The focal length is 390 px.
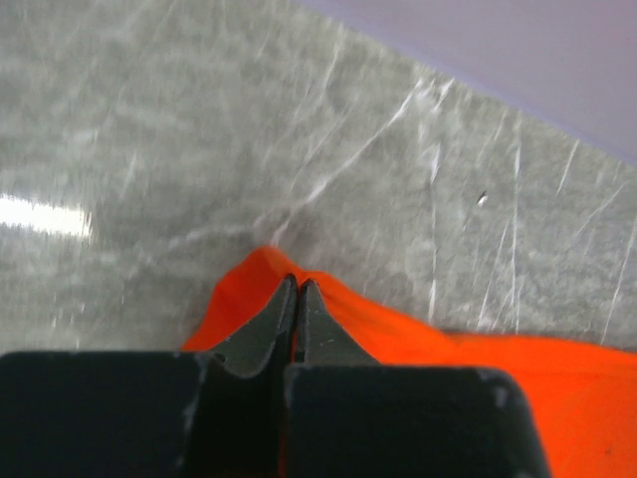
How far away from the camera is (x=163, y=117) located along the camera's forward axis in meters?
0.222

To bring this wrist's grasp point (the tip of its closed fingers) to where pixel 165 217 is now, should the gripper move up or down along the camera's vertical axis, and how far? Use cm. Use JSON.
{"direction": "up", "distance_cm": 3.2}

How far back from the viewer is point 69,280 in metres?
0.205

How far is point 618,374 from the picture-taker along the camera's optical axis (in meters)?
0.431

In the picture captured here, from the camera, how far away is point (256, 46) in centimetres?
24.4

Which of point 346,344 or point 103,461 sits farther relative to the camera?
point 346,344

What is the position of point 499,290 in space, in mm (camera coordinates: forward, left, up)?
(351, -165, -44)

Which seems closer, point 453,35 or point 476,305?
point 453,35

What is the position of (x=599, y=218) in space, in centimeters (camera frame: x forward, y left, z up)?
(41.8, -30.6, 2.5)

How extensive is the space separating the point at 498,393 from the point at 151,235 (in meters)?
0.220

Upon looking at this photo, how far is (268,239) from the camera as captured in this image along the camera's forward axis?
0.253 metres

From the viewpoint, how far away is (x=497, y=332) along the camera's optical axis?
1.155 feet

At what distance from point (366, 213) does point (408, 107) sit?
0.091 m

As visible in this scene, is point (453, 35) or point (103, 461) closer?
point (103, 461)

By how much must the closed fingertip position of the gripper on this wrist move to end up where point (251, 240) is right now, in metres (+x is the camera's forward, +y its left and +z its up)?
(0.099, 0.036, 0.018)

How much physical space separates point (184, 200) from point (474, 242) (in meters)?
0.240

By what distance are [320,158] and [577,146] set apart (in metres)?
0.297

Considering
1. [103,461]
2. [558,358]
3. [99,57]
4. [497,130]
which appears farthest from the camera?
[558,358]

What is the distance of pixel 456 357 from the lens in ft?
1.060

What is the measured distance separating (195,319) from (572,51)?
30.7 cm

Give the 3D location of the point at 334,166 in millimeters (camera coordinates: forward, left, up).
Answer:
(272, -12, 52)

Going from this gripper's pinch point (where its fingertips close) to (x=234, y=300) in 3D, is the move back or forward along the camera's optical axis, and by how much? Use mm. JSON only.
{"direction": "forward", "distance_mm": 95}

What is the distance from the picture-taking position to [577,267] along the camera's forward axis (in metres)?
0.404

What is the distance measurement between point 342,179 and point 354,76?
0.075 meters

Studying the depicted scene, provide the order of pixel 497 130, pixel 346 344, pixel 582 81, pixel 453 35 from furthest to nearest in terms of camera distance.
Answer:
pixel 497 130
pixel 582 81
pixel 453 35
pixel 346 344

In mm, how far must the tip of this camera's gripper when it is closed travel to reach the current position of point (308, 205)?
122

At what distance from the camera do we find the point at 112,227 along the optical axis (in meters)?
0.213
